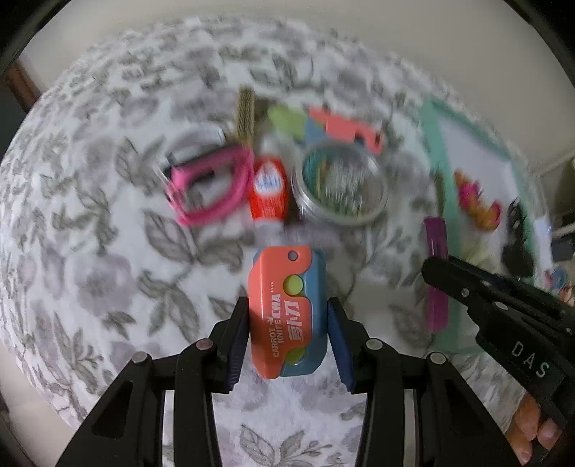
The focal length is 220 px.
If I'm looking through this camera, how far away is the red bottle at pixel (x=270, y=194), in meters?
0.147 meters
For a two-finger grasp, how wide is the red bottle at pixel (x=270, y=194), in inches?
1.0 inches
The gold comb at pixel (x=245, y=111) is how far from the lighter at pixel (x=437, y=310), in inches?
8.4 inches
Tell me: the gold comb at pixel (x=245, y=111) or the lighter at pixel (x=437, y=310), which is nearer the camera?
the lighter
